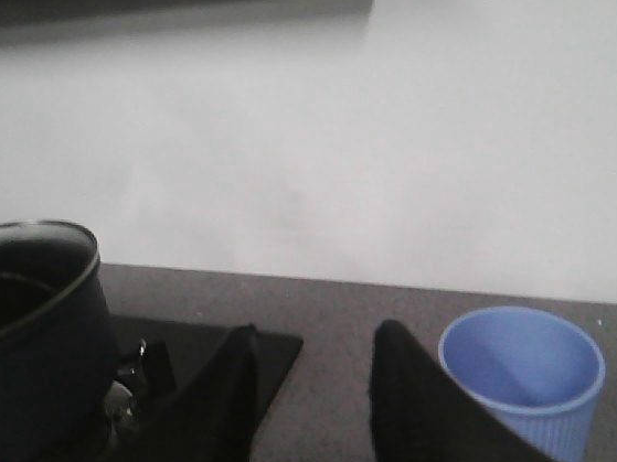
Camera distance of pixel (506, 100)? 46.3 cm
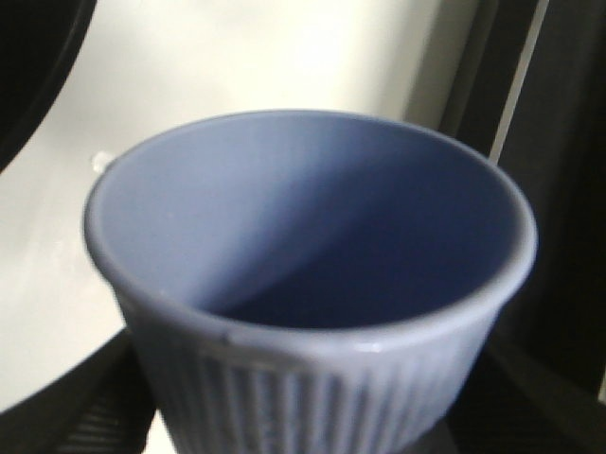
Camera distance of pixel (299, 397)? 6.1 cm
